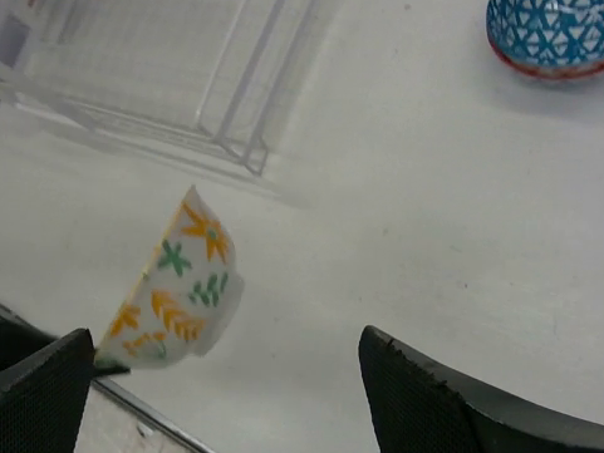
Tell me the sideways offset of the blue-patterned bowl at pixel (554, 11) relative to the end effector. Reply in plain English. Compared with the fingertips, the blue-patterned bowl at pixel (554, 11) sits off to the side by 27.0cm right.
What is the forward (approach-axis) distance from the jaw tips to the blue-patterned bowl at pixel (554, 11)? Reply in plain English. The forward distance from the fingertips along the tool axis to the blue-patterned bowl at pixel (554, 11) is 34.2cm.
